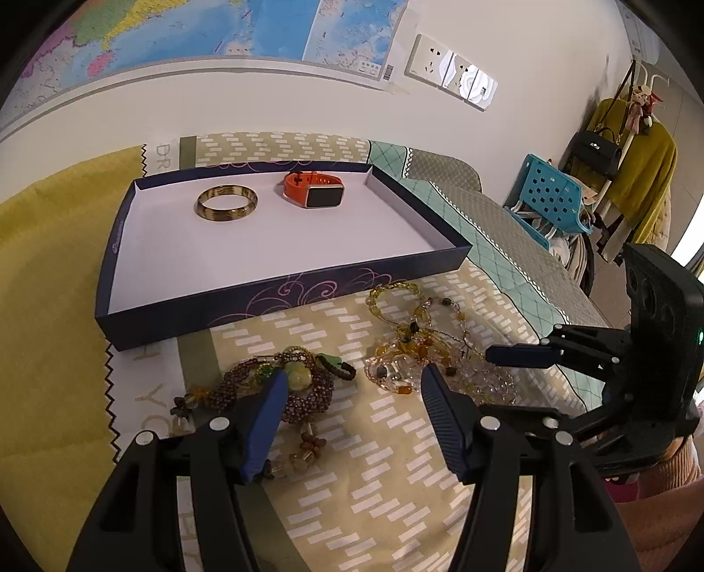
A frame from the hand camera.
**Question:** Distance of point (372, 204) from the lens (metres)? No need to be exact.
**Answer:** 0.31 metres.

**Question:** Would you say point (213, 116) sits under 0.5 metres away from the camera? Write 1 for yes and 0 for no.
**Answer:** 1

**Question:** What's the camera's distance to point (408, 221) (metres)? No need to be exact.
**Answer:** 0.30 metres.

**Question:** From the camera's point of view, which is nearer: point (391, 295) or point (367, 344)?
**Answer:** Point (367, 344).

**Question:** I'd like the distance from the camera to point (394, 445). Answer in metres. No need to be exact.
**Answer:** 0.13 metres.

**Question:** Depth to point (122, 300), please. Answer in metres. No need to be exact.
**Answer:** 0.14 metres.

